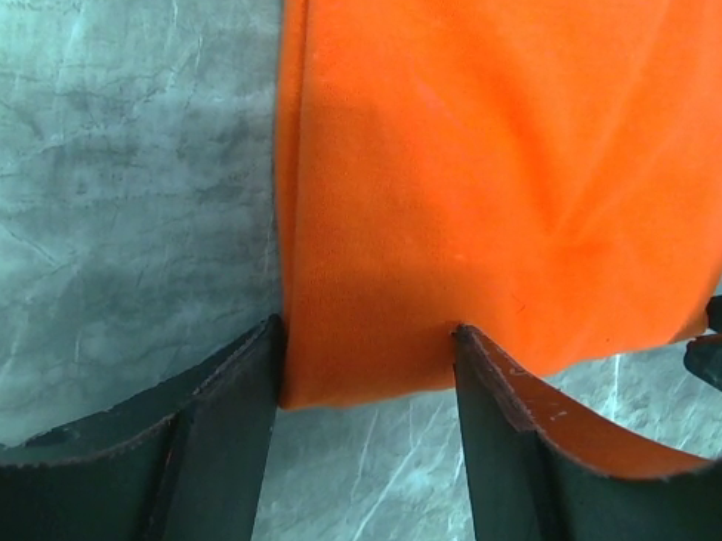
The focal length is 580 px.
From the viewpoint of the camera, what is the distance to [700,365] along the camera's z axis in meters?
0.202

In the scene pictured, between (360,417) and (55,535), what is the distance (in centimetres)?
12.6

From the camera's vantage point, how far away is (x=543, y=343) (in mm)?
187

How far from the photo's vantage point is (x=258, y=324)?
14.6cm

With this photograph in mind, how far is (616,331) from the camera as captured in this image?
203 millimetres

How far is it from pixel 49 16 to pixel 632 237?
179 millimetres

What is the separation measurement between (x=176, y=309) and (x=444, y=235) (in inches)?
2.78

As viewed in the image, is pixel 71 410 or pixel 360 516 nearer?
pixel 71 410

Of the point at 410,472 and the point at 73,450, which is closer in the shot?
the point at 73,450

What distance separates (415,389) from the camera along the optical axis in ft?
0.546

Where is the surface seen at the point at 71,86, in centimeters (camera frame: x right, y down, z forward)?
(-5.8, -3.7, 11.7)

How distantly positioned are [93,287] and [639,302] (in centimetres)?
17.6

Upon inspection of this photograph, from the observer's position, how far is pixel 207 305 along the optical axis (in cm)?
14.3

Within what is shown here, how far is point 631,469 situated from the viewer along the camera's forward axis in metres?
0.062

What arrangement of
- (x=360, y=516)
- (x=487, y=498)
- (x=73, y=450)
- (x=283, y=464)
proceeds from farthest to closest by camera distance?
(x=360, y=516) > (x=283, y=464) > (x=487, y=498) > (x=73, y=450)

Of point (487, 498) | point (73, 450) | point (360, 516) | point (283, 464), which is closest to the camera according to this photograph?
point (73, 450)

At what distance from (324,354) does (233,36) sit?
3.09 inches

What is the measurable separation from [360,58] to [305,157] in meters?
0.027

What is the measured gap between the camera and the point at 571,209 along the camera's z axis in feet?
0.590

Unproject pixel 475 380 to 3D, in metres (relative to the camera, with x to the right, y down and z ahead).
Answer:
(0.023, 0.022, 0.117)

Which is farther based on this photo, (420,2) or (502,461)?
(420,2)

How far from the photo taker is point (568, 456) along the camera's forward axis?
0.066 m

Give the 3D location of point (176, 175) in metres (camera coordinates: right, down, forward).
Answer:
(-0.041, -0.021, 0.132)
